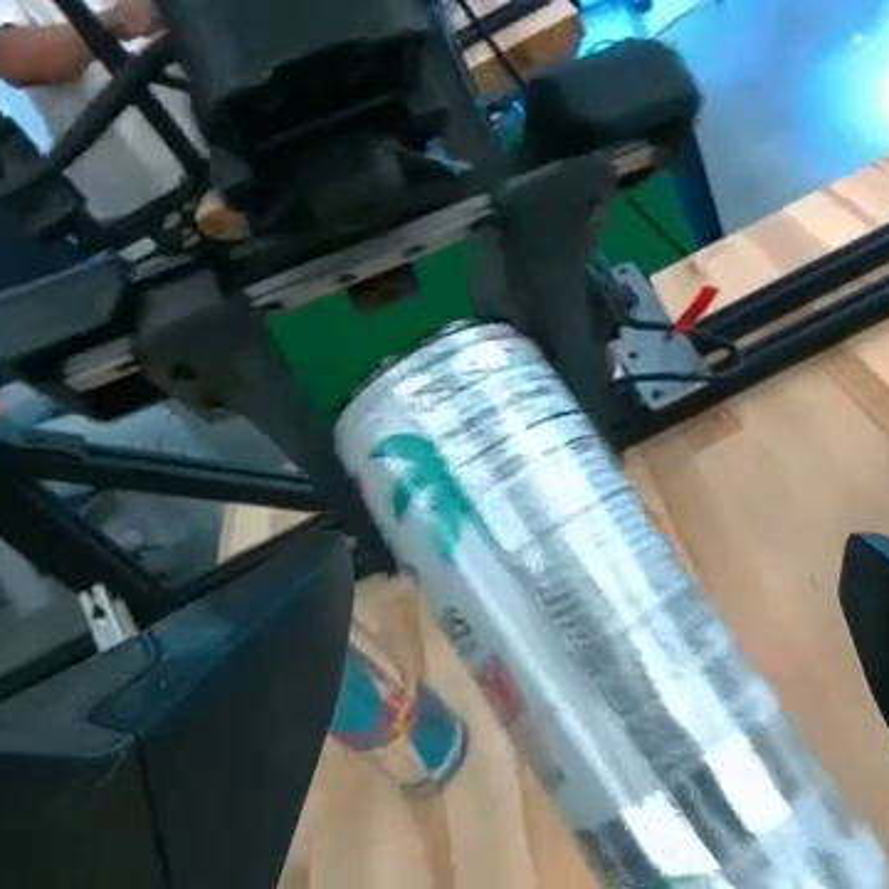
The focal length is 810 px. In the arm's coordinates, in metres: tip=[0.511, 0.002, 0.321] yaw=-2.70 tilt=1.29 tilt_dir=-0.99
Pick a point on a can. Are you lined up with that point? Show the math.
Can: at (680, 774)
Spot straight below the gripper: (775, 826)
Gap right in the picture ~ -0.014 m
Gap up in the picture ~ 0.008 m
Picture right, in the arm's axes = (cos(yaw), sin(yaw)) = (cos(-2.70), sin(-2.70)) = (-0.904, -0.427)
Picture up, in the arm's axes = (-sin(yaw), cos(yaw)) = (0.427, -0.904)
Move = gap right * picture right + gap up * picture up = -0.014 * (-0.904, -0.427) + 0.008 * (0.427, -0.904) = (0.016, -0.001) m
Goal = tip + move = (0.511, 0.002) + (0.016, -0.001) = (0.527, 0.001) m
Length of the move = sqrt(0.016**2 + (-0.001)**2) = 0.016 m
Lined up (within 0.02 m)? 0.016 < 0.02, so yes
